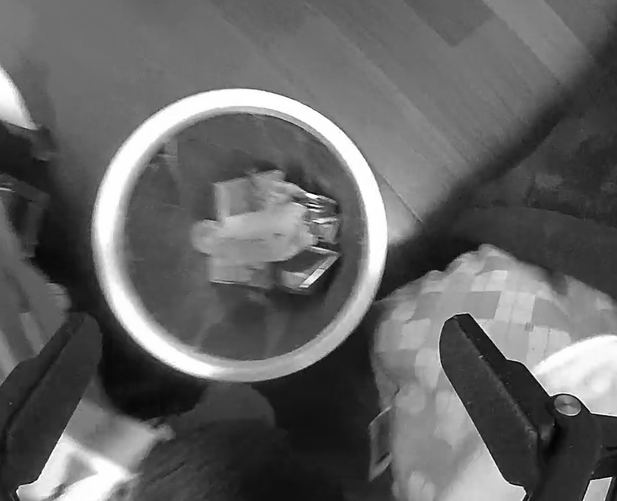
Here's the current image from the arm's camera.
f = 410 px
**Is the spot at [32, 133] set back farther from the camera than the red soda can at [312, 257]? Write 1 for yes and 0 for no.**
1

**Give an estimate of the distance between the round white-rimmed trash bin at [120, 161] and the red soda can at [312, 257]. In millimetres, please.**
233

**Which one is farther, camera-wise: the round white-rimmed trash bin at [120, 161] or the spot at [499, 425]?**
round white-rimmed trash bin at [120, 161]

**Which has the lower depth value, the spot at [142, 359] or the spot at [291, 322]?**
spot at [291, 322]

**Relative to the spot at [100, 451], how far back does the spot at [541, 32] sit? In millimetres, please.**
321

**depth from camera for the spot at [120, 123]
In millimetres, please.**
620

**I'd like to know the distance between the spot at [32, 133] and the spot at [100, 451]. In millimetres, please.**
579

